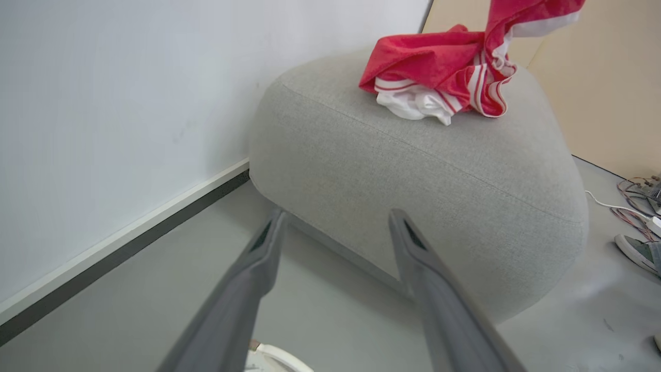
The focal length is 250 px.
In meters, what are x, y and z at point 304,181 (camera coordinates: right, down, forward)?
(-0.044, -0.027, 0.435)

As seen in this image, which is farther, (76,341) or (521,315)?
(521,315)

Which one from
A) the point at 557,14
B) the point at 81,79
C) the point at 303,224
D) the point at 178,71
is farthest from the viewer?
the point at 303,224

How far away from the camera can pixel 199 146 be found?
0.502 m

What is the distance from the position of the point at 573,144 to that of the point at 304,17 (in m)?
1.590

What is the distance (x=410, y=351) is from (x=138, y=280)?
0.514 meters

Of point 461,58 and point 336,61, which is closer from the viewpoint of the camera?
point 461,58

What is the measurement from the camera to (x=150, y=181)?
0.444 m

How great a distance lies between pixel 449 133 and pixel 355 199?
0.165 metres

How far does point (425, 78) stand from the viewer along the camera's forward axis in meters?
0.323

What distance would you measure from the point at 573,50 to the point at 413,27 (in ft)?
2.526

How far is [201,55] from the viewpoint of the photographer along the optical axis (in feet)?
1.350

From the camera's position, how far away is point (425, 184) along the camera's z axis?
34.3 centimetres

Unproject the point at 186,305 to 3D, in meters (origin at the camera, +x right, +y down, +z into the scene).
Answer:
(-0.253, 0.189, 0.435)

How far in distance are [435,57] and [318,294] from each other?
0.446 m

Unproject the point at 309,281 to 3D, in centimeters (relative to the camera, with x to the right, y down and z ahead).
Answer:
(-4.5, 17.4, 52.0)

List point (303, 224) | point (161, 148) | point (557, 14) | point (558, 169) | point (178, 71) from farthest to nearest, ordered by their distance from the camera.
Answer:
point (303, 224) > point (161, 148) > point (178, 71) > point (558, 169) > point (557, 14)

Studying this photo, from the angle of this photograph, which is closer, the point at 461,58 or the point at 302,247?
the point at 461,58

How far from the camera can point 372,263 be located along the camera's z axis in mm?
458

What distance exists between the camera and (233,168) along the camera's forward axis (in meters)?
0.620

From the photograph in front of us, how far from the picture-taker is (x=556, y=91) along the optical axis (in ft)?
4.094

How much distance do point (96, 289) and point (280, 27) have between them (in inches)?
24.14

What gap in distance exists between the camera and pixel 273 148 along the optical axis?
43.8 centimetres
